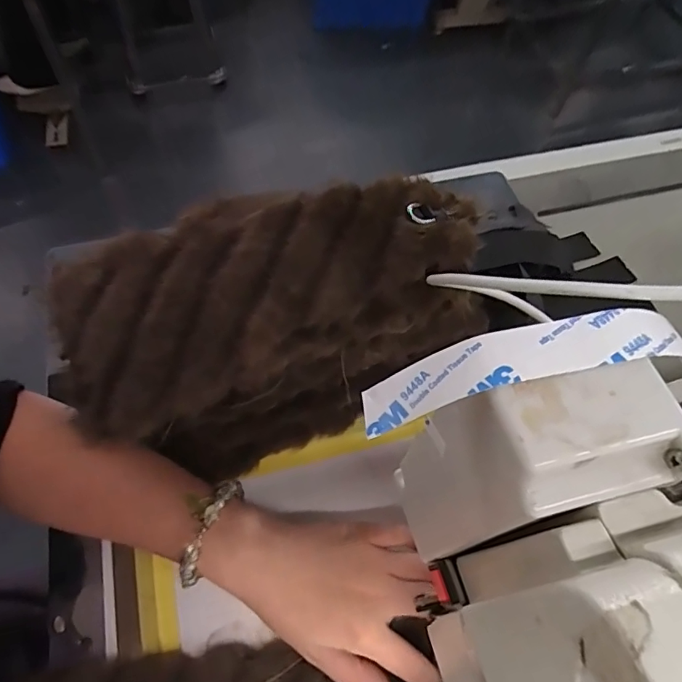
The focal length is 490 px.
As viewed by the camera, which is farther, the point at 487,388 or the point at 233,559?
the point at 233,559

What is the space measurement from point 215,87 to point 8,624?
5.984ft

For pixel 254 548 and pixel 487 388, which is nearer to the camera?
pixel 487 388

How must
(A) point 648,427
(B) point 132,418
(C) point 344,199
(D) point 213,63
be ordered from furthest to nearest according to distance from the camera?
(D) point 213,63
(C) point 344,199
(B) point 132,418
(A) point 648,427

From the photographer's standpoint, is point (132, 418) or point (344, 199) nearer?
point (132, 418)

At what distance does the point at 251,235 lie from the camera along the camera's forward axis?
1.028ft

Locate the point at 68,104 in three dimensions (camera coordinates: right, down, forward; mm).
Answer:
(-930, -805, 1623)

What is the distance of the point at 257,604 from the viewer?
0.895 feet

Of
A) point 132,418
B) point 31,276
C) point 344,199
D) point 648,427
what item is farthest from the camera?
point 31,276

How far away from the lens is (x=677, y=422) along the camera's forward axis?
4.93 inches

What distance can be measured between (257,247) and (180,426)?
128 mm

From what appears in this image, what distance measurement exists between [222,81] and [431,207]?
1749 millimetres

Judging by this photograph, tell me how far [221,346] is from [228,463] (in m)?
0.10

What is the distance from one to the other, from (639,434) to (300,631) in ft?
0.74

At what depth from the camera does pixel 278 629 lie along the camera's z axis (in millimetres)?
275

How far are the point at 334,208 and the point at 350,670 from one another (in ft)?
0.93

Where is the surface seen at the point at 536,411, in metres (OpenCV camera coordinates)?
(0.048, 0.018, 0.125)

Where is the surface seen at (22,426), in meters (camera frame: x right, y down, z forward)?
(-0.198, 0.053, 0.288)

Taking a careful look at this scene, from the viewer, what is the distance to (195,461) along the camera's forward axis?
0.33m

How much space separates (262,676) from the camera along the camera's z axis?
0.28 meters

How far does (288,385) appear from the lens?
1.130 ft

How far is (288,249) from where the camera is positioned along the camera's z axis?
12.22 inches

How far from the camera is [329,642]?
266 mm
